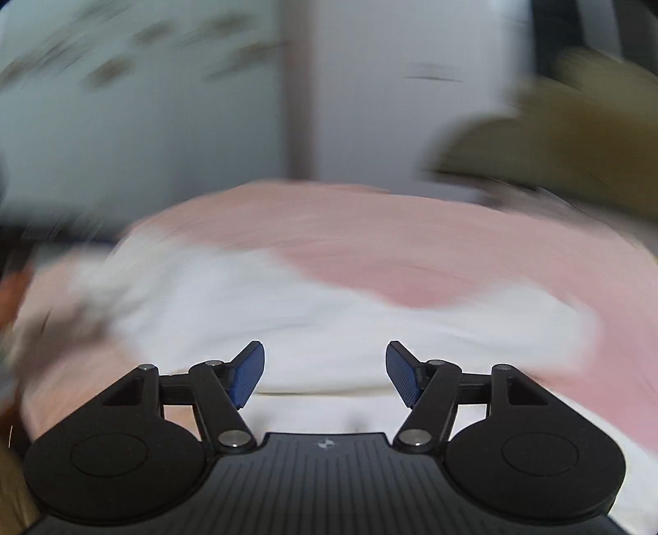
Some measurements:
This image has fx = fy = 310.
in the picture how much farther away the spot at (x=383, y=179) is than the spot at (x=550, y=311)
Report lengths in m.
~1.298 m
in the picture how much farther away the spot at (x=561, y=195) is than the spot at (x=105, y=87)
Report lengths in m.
~0.396 m
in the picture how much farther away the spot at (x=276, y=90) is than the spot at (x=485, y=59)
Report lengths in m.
~0.485 m
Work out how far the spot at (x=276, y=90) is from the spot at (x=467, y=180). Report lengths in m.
~1.191 m
